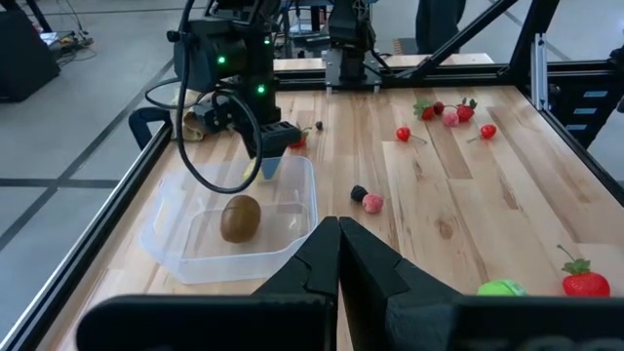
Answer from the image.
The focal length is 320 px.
What's the depth of the brown kiwi seen at [240, 216] in this frame (cm)? Round it.
Answer:
about 41 centimeters
What's the depth of the berry seen at [373, 203] in this frame (cm)? Round it.
Answer:
about 44 centimeters
What's the depth of the tub seen at [292, 195] in this frame (cm)? Round it.
Answer:
about 48 centimeters
What's the depth of the point at [500, 76] in this frame (cm)? Round it.
Answer:
about 71 centimeters
What's the depth of the point at [403, 105] in this frame (cm)? Round it.
Answer:
about 67 centimeters
What's the depth of the point at [250, 200] in this frame (cm)? Round it.
Answer:
about 43 centimeters
Need the closer of the point at [345, 242] and the point at [248, 18] to the camera.
Answer:
the point at [345, 242]
Report the point-to-point distance between the point at [110, 32] and the berry seen at [373, 203]. Report lengths in cm. Round it.
Answer:
about 467 centimeters
